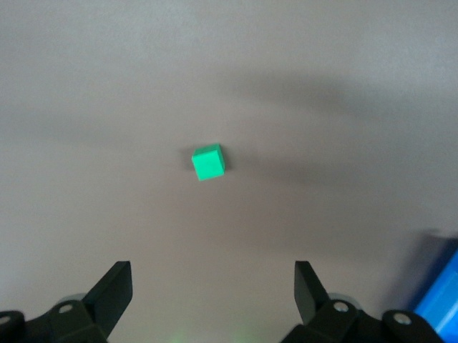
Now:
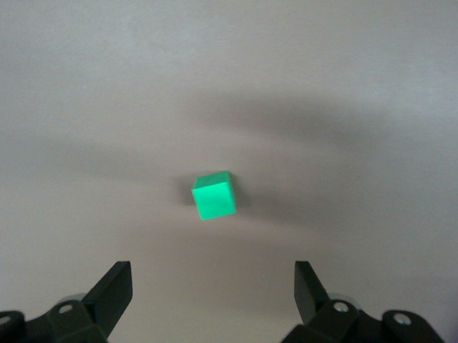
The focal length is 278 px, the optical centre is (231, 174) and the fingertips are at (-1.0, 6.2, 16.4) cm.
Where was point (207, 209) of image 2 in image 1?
[204, 172]
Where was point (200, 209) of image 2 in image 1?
[198, 172]
